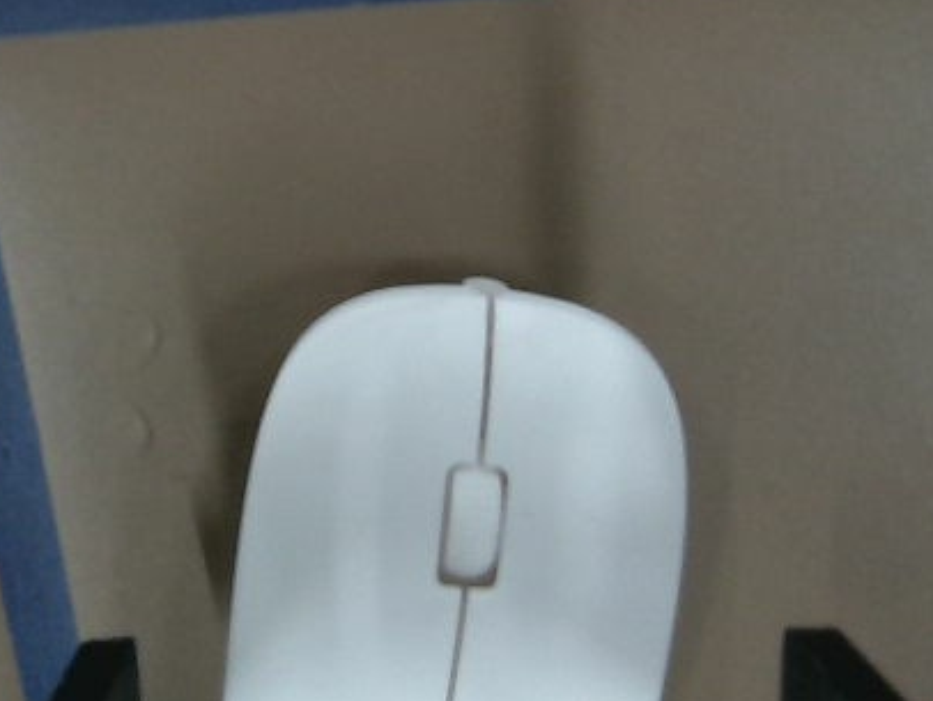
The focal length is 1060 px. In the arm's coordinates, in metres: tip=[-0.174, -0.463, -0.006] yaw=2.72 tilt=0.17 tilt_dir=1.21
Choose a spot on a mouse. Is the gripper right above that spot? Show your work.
Mouse: pixel (465, 532)
Going straight down, the gripper lands at: (455, 665)
Gap right in the picture ≈ -0.001 m
Gap up in the picture ≈ 0.031 m
Picture right, in the arm's axes = (cos(yaw), sin(yaw)) = (cos(2.72), sin(2.72)) = (-0.912, 0.409)
Picture up, in the arm's axes = (-sin(yaw), cos(yaw)) = (-0.409, -0.912)
Move = gap right × picture right + gap up × picture up = -0.001 × (-0.912, 0.409) + 0.031 × (-0.409, -0.912) = (-0.012, -0.029) m
Target = tip + move = (-0.174, -0.463) + (-0.012, -0.029) = (-0.186, -0.492) m
Distance to move = √((-0.012)² + (-0.029)²) = 0.031 m
Lined up (within 0.02 m)? 0.031 ≥ 0.02, so no
